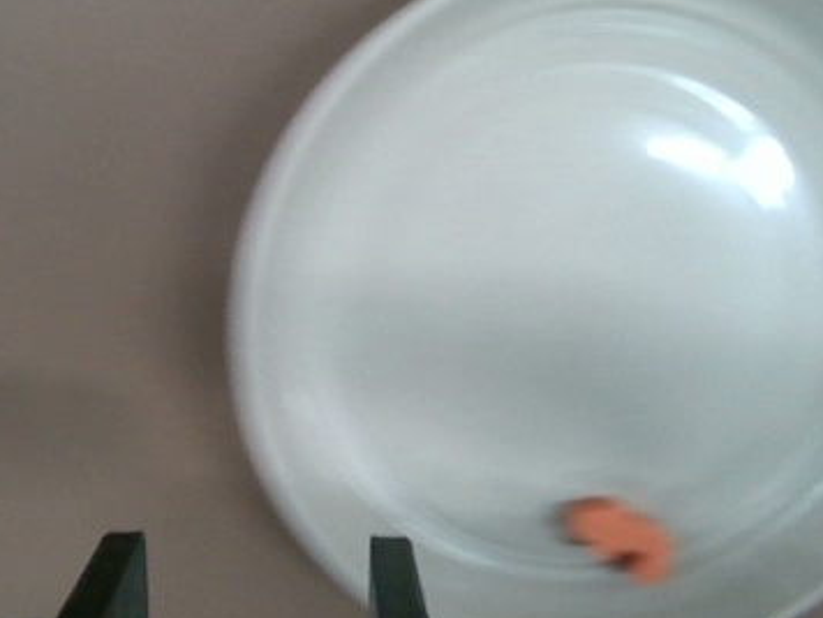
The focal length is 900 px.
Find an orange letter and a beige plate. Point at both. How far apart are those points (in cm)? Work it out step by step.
Orange letter: at (618, 535), depth: about 26.0 cm
Beige plate: at (451, 193), depth: about 24.4 cm
Offset in the image plane: about 11.1 cm
Depth offset = 26.0 - 24.4 = 1.6 cm
Straight-line distance = sqrt(offset in the image plane^2 + depth offset^2) = sqrt(11.1^2 + 1.6^2) = 11.2 cm
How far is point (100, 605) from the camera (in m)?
0.133
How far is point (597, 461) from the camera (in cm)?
26.1
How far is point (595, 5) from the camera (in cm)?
22.8
